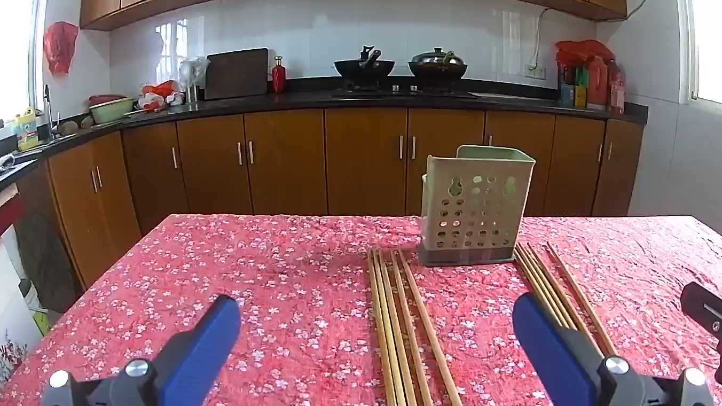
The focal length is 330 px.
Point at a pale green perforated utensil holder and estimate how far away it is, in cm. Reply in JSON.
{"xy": [473, 205], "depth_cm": 38.2}
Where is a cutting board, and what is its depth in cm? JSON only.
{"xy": [236, 72], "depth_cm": 174.8}
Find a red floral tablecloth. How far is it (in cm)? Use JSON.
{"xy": [300, 393], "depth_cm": 22.8}
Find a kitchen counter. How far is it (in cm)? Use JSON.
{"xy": [380, 101], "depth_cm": 141.2}
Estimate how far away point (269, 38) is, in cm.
175.5
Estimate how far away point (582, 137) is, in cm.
152.9
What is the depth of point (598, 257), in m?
0.419
